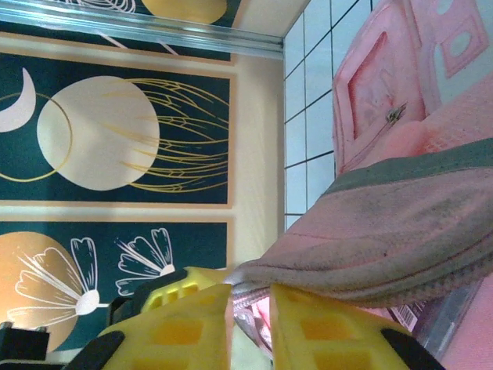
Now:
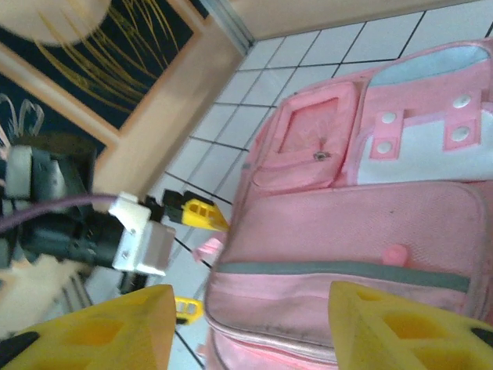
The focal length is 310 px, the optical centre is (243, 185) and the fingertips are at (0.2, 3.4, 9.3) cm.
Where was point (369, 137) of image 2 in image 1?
[435, 47]
